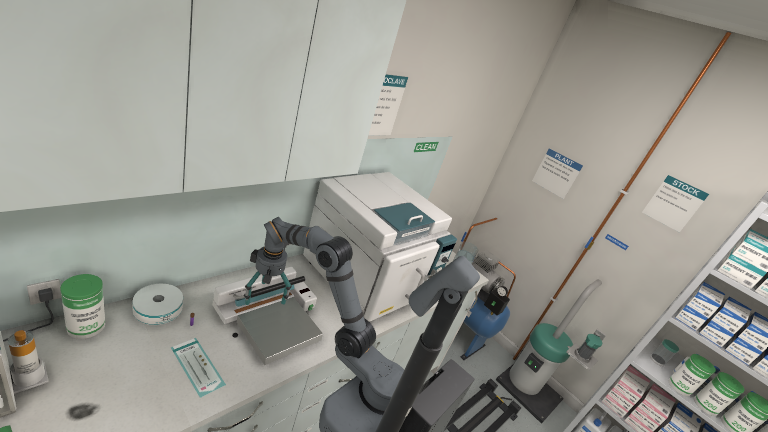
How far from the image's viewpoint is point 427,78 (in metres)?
2.028

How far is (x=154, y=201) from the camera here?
1.436 meters

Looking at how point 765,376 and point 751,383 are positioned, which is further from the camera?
point 751,383

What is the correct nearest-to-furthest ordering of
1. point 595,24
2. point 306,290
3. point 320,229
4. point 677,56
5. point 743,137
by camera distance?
point 320,229
point 306,290
point 743,137
point 677,56
point 595,24

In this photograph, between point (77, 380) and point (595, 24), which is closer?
point (77, 380)

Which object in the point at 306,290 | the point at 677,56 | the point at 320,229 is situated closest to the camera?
the point at 320,229

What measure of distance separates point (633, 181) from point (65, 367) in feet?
9.469

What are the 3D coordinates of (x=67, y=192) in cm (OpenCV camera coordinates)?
(-74.1, -5.5, 94.3)

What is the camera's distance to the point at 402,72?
189.2cm

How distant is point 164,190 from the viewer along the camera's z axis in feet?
3.598

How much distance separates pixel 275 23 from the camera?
1046 millimetres

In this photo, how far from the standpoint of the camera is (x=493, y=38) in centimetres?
220.0

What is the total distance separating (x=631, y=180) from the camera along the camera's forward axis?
243.0 centimetres

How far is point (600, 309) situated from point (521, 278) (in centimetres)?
57.6

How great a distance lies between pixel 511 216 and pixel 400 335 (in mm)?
1502

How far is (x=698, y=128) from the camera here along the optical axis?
2.199 m

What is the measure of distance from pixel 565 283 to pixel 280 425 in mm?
2086

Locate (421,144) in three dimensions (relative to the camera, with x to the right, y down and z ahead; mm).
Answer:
(213, -407, 2292)

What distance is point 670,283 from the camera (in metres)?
2.405

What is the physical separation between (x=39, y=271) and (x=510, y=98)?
256.5 cm

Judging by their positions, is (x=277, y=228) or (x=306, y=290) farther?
(x=306, y=290)

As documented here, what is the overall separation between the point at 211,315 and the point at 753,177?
106.34 inches

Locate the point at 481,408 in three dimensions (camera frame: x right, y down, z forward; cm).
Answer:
(66.1, 130.5, 273.1)
